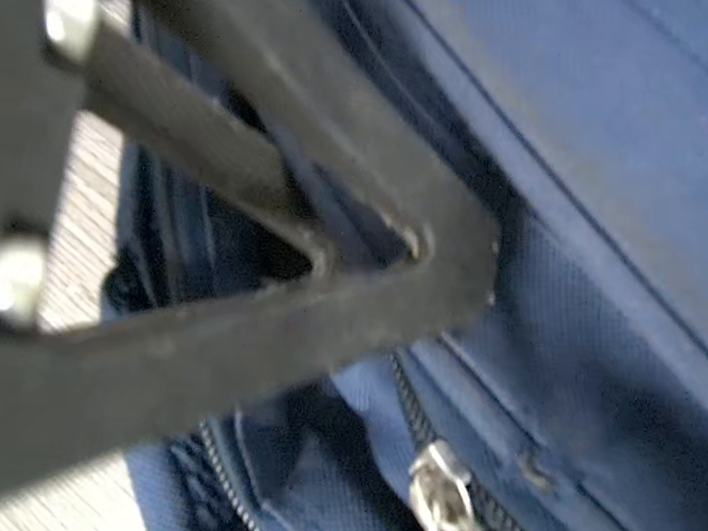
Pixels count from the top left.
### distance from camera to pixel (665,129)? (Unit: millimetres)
87 millimetres.

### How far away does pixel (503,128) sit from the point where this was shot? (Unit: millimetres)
95 millimetres.

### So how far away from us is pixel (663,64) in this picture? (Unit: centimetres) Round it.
9 centimetres.

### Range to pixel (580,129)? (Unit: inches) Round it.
4 inches.

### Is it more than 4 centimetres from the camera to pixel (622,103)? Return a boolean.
True

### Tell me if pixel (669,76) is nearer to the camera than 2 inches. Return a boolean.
False

